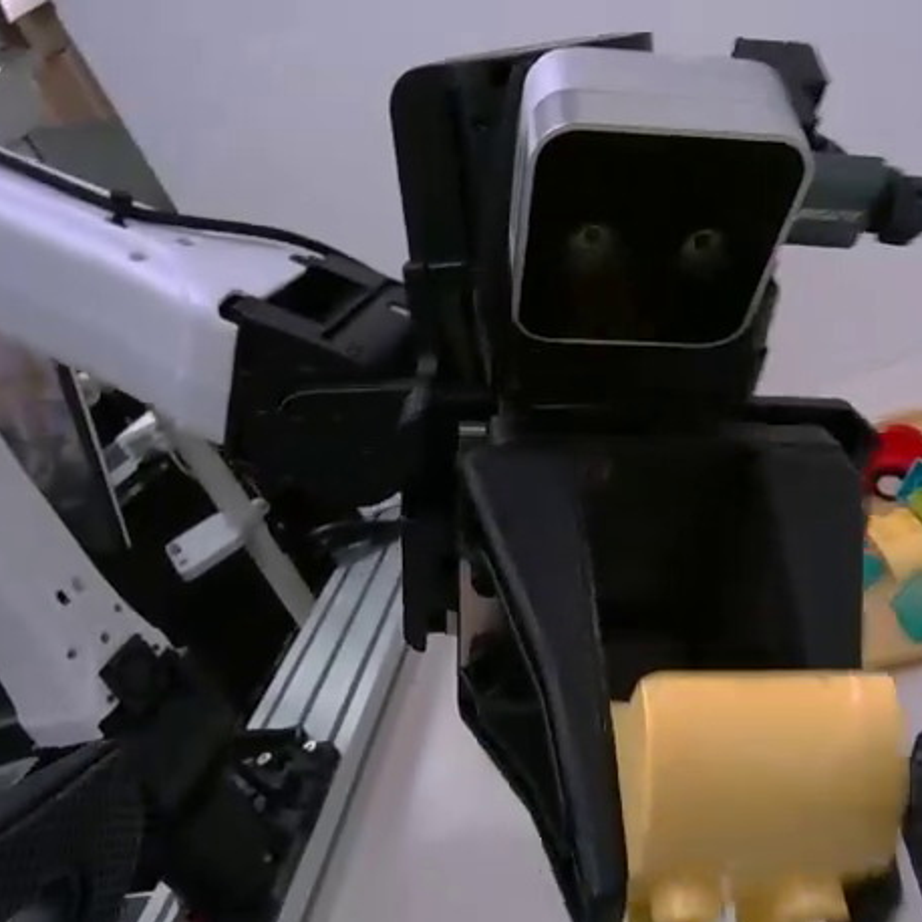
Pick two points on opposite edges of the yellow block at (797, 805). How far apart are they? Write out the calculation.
Physical size: about 3.3 cm
Opposite edges: (622, 809), (906, 803)
Size in pixels = sqrt((906 - 622)^2 + (809 - 803)^2) = 284 px
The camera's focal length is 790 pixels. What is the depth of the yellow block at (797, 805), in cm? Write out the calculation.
Distance from the camera = focal length * physical size / size in pixels = 790 * 3.3 / 284 = 9.2 cm
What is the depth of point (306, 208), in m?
0.730
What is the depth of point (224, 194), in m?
0.729
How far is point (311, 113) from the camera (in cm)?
68.9
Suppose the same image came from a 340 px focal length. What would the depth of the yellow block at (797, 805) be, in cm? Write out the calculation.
Distance from the camera = focal length * physical size / size in pixels = 340 * 3.3 / 284 = 4.0 cm
